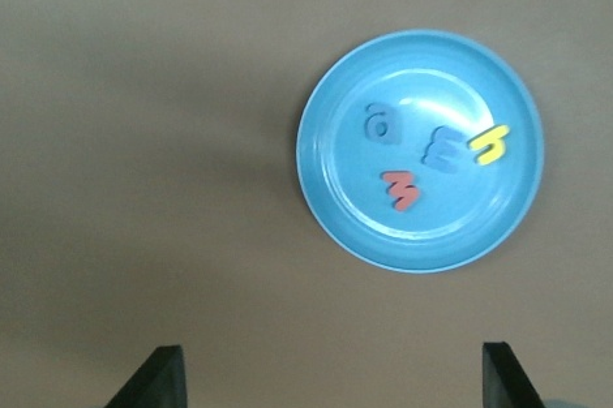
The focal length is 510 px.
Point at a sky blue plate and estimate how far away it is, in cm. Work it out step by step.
Pixel: (419, 147)
Opposite edges: (296, 151), (543, 151)
Apparent span = 543 - 296 = 247 px
Real span ≈ 19.6 cm
Depth = focal length * real span / apparent span = 510 * 19.6 / 247 = 40.5 cm
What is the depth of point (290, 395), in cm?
47.0
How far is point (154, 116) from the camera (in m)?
0.434
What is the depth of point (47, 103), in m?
0.436
